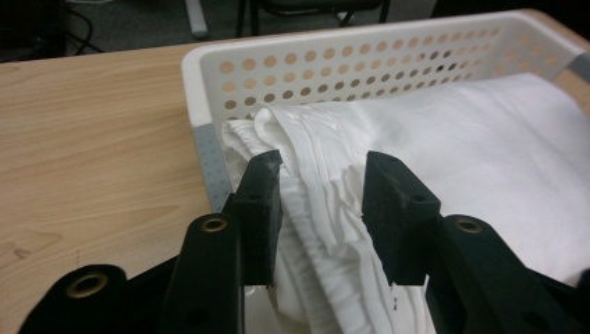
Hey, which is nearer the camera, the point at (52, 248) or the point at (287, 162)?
The point at (287, 162)
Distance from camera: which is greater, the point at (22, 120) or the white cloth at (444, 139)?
The point at (22, 120)
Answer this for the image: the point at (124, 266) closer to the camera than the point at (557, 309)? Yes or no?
No
